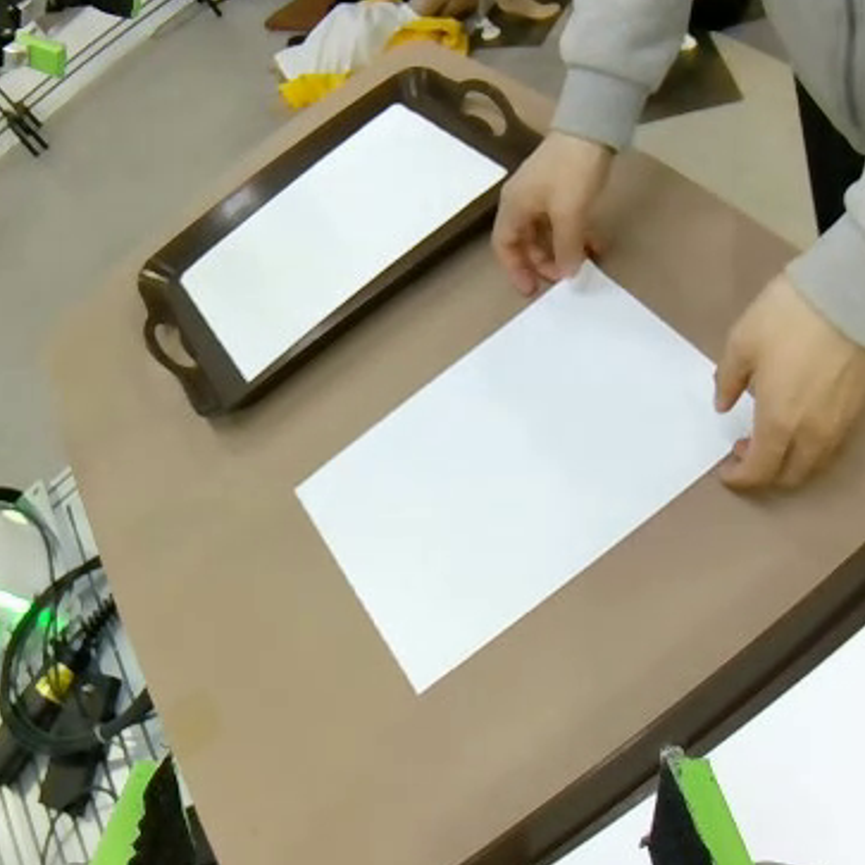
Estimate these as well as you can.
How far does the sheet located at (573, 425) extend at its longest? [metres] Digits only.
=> 0.295
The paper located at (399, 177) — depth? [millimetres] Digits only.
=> 792
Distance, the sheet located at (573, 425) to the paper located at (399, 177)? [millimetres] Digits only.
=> 359
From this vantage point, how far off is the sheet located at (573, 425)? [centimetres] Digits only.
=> 58.9
